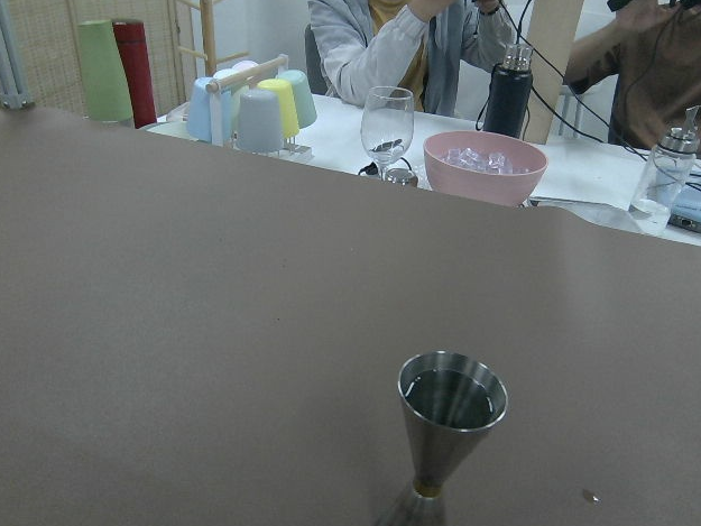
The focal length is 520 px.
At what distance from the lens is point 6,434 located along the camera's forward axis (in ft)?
1.06

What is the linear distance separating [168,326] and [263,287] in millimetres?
91

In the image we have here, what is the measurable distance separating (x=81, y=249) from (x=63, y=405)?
207 mm

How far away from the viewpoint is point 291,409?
0.36 meters

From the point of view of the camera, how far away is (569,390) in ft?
1.28

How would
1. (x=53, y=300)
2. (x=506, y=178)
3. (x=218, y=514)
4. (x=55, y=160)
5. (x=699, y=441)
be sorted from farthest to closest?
(x=506, y=178) → (x=55, y=160) → (x=53, y=300) → (x=699, y=441) → (x=218, y=514)

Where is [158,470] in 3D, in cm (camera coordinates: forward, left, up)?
(31.0, 11.4, -12.4)

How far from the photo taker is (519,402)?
0.38m

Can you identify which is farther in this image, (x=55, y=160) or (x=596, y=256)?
(x=55, y=160)

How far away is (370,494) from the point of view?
1.003 ft

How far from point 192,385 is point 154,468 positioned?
2.70 inches

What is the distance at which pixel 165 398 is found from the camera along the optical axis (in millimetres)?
357

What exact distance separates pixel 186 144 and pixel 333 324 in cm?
44.9

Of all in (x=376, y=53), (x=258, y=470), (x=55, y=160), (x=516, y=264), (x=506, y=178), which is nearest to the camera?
(x=258, y=470)

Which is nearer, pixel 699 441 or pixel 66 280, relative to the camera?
pixel 699 441

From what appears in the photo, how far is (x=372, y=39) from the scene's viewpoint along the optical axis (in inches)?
49.67

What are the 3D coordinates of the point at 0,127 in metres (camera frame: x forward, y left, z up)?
(0.764, 0.513, 0.199)

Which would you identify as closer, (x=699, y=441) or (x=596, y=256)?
(x=699, y=441)

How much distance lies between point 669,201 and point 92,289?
2.566 feet

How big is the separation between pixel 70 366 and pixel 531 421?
1.085 feet

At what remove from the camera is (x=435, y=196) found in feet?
2.17

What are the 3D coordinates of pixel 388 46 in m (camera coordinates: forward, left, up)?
(1.209, -0.088, 0.500)

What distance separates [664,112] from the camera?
54.15 inches
